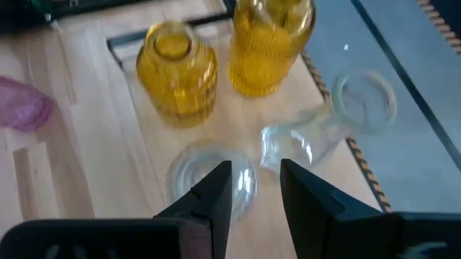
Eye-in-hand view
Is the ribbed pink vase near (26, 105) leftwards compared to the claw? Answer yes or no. yes
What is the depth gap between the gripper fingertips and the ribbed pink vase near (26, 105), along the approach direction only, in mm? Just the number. 224
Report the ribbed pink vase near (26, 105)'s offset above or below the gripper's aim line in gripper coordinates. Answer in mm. 27 down
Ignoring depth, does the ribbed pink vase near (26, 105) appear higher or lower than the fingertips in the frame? higher
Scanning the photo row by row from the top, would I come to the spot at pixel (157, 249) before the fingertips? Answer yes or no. no
